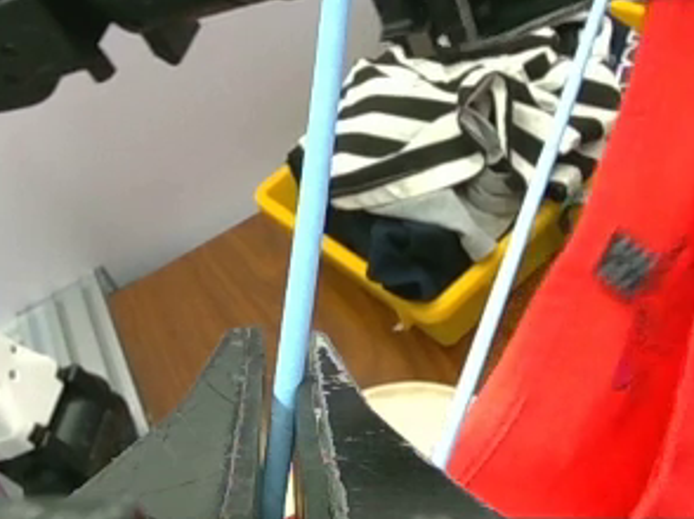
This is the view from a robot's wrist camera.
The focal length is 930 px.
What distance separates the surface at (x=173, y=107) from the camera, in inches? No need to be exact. 34 in
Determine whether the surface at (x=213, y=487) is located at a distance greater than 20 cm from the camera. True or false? False
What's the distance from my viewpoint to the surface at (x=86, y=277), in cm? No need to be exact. 92 cm
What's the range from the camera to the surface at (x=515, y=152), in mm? 686 mm
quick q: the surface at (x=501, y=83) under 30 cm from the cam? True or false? False
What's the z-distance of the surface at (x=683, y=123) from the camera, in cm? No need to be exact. 29 cm
